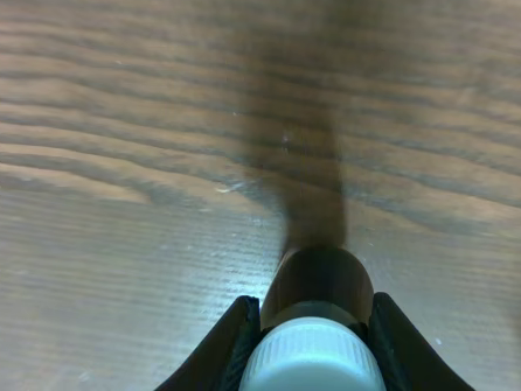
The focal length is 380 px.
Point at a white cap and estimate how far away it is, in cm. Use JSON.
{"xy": [312, 356], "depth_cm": 6.5}
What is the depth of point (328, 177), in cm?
18.3
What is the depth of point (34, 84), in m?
0.18
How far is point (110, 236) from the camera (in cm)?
18.5
